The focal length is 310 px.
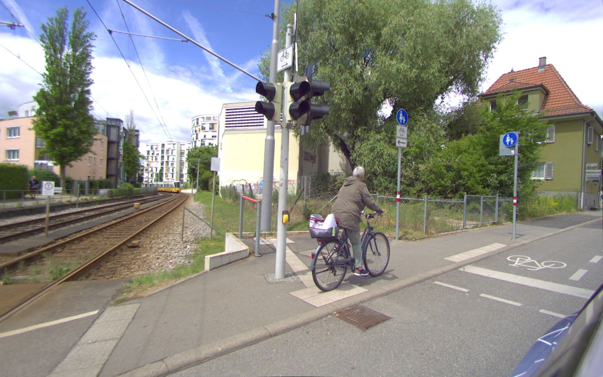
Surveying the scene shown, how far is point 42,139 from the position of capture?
32.9 m

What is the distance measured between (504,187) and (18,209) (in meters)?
23.5

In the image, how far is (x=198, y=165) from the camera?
64503 mm

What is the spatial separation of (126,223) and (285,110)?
1230cm

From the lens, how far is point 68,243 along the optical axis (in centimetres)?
882

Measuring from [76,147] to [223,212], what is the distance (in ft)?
77.2

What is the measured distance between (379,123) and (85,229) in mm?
17392

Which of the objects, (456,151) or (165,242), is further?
(456,151)

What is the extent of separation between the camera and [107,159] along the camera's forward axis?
52.8m

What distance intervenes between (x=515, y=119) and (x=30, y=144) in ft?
155

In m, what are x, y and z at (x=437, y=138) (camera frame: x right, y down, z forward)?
(9.26, -2.94, 20.70)

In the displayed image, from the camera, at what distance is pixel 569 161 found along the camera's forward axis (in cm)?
2321

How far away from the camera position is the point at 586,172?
22552 mm

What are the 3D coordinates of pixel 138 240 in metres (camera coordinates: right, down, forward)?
(-4.94, 1.65, 9.67)

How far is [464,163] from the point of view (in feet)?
50.4

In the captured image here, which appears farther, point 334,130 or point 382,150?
point 334,130

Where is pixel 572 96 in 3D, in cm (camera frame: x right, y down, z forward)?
(2122, -654, 2403)

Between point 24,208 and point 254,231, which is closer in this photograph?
point 254,231

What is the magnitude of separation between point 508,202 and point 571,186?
49.7ft

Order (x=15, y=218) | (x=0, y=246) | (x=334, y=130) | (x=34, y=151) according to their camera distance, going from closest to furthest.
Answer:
(x=0, y=246) < (x=15, y=218) < (x=334, y=130) < (x=34, y=151)

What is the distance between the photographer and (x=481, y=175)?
14866mm

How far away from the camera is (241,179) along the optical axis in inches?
1274

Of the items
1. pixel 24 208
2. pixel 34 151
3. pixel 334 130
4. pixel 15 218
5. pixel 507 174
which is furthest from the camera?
pixel 34 151
